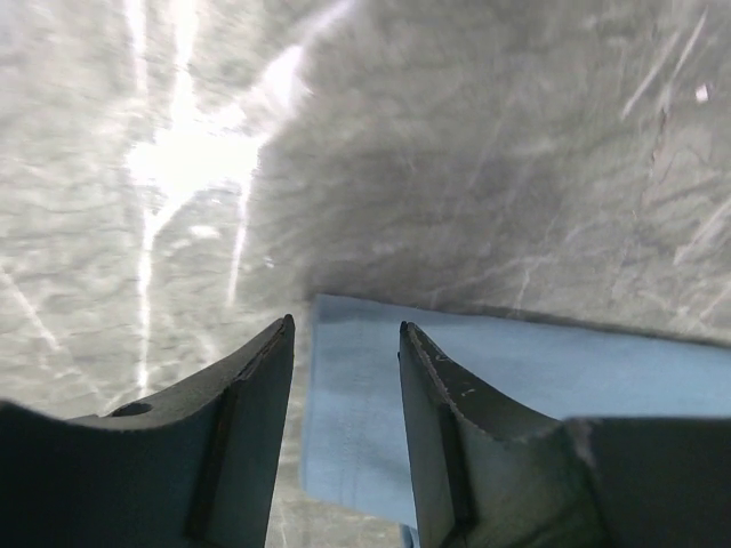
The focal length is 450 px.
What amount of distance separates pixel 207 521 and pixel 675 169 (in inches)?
6.36

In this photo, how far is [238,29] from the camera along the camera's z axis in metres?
0.116

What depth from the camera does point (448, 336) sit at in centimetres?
17.4

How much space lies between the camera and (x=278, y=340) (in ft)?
0.409

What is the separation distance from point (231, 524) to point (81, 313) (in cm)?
11.6

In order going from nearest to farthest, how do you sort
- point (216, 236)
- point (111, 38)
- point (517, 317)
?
point (111, 38), point (216, 236), point (517, 317)

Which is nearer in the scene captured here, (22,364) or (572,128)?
(572,128)

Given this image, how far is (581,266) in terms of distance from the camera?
0.527 feet

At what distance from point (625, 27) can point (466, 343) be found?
113mm

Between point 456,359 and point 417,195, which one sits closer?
point 417,195

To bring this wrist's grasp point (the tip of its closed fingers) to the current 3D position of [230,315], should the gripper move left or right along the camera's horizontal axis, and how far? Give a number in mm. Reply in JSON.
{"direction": "left", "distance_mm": 44}

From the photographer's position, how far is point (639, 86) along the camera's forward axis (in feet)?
0.419

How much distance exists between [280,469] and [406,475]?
0.062 meters

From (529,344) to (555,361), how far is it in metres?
0.016

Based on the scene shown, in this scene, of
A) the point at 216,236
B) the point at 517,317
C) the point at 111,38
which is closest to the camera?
the point at 111,38

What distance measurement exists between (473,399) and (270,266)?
0.306 feet

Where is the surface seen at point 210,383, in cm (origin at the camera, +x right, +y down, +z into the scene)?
(-3.1, 2.2, 9.1)

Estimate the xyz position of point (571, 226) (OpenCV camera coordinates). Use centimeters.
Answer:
(7.1, -1.7, 15.1)

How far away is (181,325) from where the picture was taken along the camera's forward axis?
0.168 m

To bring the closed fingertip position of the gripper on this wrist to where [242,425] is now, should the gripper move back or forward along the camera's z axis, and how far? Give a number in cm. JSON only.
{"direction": "back", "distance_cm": 5.9}

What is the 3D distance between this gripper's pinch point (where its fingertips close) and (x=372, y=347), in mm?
30

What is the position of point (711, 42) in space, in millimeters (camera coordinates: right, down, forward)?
(96, -65, 122)

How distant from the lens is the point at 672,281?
0.166m

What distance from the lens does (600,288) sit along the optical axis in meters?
0.166

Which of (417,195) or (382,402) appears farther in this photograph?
(382,402)

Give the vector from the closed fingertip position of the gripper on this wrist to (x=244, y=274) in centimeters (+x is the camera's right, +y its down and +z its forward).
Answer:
(-3.6, -1.9, 0.7)

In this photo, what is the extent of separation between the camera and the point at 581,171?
5.56 inches
